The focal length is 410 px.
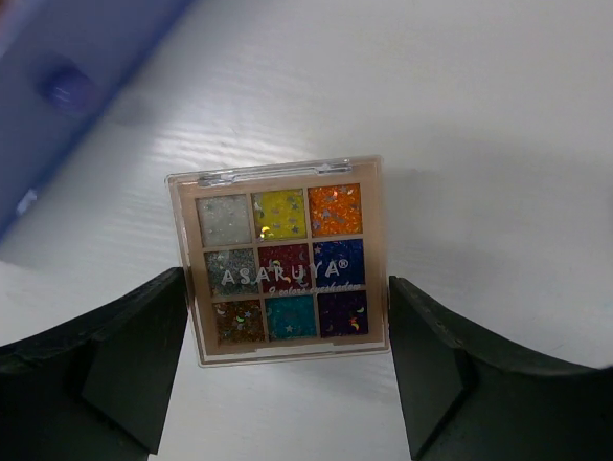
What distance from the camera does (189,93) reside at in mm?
209

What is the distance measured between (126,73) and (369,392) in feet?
0.676

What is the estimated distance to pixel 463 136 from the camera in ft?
0.667

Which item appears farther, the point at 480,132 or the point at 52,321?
the point at 52,321

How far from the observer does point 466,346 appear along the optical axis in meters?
0.082

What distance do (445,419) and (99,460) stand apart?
73 mm

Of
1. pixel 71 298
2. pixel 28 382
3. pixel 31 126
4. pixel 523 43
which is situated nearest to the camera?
pixel 28 382

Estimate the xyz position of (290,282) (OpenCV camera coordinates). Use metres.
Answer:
(-0.006, 0.018, 0.141)

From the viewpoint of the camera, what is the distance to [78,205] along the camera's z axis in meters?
0.221

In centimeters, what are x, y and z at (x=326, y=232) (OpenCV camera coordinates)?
(0.7, 0.1, 13.7)

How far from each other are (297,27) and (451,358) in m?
0.177

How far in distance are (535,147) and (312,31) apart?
4.85 inches

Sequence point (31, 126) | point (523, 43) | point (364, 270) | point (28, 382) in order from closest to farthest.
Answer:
point (28, 382) < point (364, 270) < point (31, 126) < point (523, 43)

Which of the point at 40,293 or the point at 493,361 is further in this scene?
the point at 40,293

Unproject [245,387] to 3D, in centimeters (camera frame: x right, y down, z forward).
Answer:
(-3.4, 8.8, 22.8)

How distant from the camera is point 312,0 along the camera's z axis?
7.89 inches

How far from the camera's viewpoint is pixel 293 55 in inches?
8.03

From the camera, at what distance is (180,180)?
136 mm

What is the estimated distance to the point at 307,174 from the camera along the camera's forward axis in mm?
134

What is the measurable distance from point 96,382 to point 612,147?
23.6 cm

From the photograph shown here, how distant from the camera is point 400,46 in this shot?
20.0cm

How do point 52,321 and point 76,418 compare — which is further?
point 52,321

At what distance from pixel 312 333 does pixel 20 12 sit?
0.140 meters
